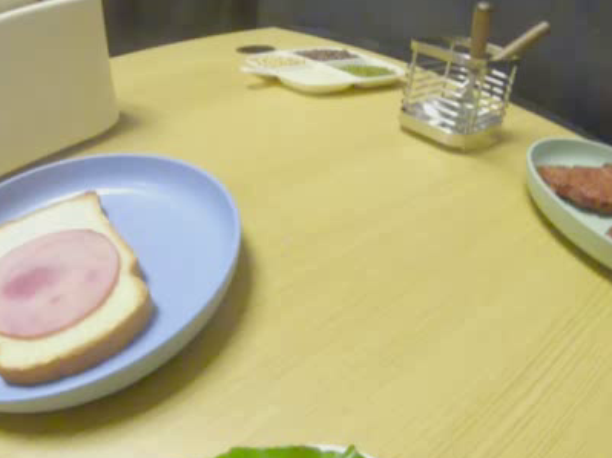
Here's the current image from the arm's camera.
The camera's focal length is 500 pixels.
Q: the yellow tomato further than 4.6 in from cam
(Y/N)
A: I can't spot any yellow tomato.
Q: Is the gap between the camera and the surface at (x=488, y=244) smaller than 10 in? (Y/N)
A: N
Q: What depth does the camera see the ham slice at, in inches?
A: Approximately 9.3 in.
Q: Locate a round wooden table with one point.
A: (x=398, y=328)
